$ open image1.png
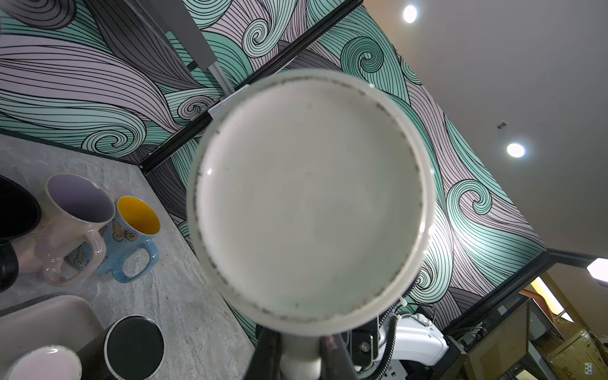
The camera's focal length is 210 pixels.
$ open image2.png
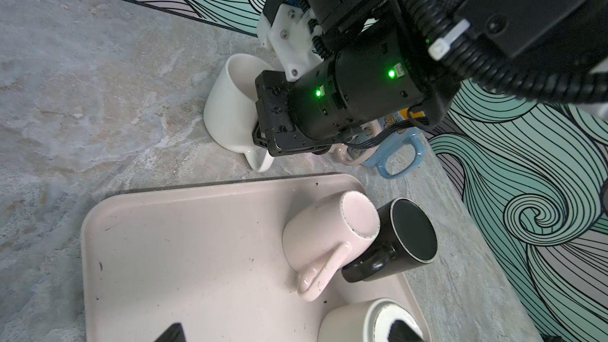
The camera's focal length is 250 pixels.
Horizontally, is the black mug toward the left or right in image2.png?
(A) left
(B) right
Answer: B
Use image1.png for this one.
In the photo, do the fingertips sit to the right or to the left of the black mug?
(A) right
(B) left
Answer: A
